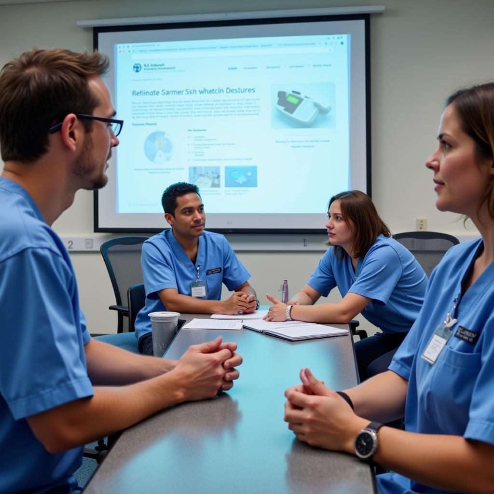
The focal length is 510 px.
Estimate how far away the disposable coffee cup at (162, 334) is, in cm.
175.0
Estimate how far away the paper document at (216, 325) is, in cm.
210.0
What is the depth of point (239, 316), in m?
2.33
